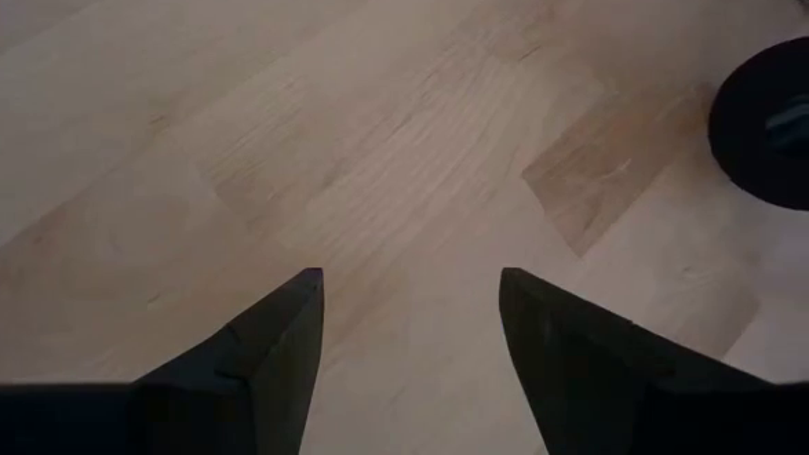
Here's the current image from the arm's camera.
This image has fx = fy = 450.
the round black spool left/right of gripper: right
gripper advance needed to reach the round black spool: 8.9 cm
